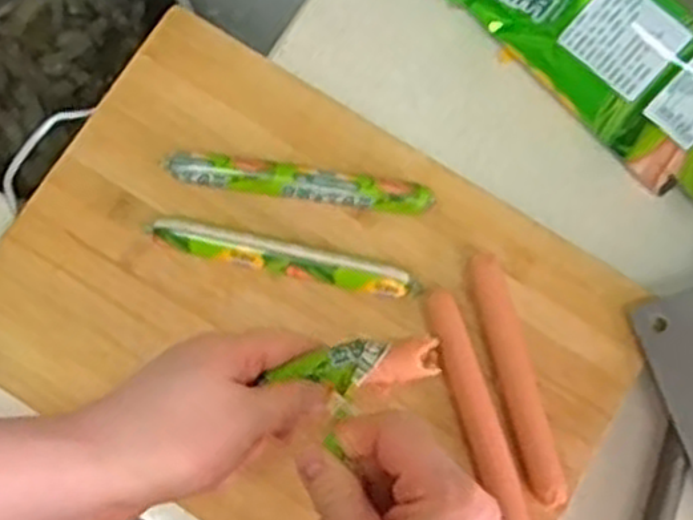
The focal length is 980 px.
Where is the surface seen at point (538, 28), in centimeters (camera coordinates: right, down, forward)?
(11.9, -14.4, 61.3)

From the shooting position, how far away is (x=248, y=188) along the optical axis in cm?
57.6

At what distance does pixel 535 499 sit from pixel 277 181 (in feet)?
0.761

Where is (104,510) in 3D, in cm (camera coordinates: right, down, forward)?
(-9.6, 9.9, 38.6)

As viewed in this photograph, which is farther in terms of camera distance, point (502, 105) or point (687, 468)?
point (502, 105)

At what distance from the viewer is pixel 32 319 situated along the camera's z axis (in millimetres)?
568

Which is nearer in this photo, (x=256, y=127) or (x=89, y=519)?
(x=89, y=519)

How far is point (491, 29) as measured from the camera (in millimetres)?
626

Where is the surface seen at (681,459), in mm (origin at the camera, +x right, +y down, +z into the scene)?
(192, 114, 571)

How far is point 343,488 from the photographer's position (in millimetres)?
397

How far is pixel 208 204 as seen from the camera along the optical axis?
58.0cm

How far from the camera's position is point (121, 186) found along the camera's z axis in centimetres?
58.3

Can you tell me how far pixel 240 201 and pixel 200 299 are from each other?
0.063 meters

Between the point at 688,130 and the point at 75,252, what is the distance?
37.1cm

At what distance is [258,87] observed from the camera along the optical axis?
0.603 meters

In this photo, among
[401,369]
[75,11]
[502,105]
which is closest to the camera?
[401,369]

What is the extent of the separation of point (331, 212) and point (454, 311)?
93 mm

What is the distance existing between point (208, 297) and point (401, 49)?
0.204 m

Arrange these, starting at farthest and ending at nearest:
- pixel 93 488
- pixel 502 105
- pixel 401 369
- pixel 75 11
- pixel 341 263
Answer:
pixel 75 11 → pixel 502 105 → pixel 341 263 → pixel 401 369 → pixel 93 488

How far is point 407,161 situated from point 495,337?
11.8 centimetres

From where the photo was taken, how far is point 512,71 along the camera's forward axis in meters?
0.633

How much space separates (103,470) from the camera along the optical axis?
1.241 feet
